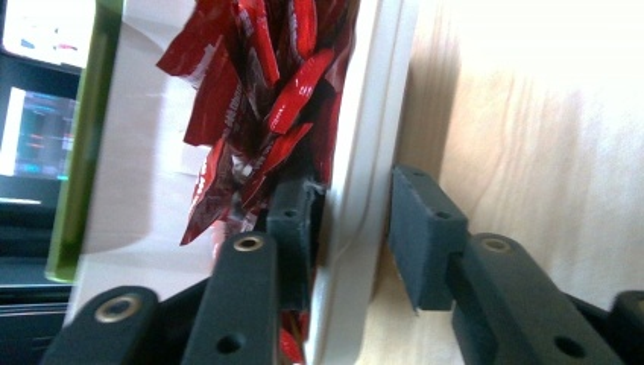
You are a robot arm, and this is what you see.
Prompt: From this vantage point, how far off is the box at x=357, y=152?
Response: 8.5 cm

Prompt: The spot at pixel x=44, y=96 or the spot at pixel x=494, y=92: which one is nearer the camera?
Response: the spot at pixel x=494, y=92

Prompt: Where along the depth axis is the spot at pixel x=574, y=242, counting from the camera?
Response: 8.9 cm

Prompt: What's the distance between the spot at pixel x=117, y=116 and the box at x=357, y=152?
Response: 16.3 cm

